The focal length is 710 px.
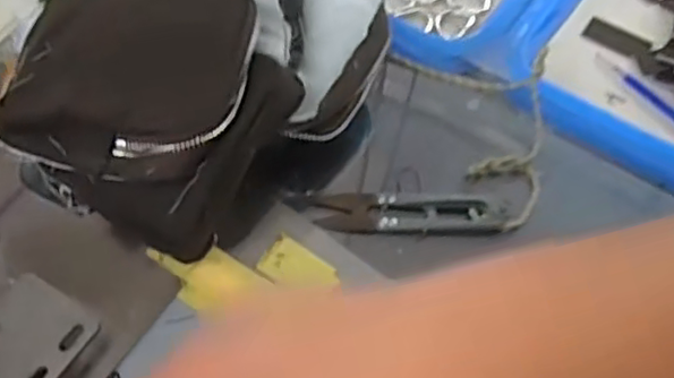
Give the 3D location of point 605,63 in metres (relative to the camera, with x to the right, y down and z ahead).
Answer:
(0.167, -0.077, 0.480)

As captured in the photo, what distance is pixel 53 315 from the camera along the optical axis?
32.8 cm

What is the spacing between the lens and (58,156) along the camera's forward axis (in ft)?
1.161

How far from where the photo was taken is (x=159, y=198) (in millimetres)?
339

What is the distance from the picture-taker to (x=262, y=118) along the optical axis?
35.0 centimetres

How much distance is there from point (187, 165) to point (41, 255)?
10.1cm

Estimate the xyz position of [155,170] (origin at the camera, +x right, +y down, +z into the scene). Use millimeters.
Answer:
(-90, -9, 341)

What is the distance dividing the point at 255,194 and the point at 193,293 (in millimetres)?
94

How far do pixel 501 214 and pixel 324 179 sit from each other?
0.107 meters

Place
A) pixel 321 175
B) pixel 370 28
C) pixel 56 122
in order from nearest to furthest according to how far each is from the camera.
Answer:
1. pixel 56 122
2. pixel 370 28
3. pixel 321 175

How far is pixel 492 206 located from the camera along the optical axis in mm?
390

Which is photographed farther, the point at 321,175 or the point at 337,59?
the point at 321,175

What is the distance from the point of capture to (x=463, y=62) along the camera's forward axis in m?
0.450

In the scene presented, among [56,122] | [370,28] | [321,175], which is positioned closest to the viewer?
[56,122]

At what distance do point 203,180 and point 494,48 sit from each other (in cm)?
21.2

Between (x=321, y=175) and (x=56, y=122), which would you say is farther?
(x=321, y=175)

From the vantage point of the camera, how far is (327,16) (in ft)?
1.325

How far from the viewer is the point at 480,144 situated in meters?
0.422

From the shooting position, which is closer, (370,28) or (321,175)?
(370,28)

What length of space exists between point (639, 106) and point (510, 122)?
0.307 ft

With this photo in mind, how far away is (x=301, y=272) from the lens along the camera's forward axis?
36.5 cm

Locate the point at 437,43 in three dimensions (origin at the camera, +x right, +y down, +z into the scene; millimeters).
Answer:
(59, -88, 455)

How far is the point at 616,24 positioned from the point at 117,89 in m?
0.333
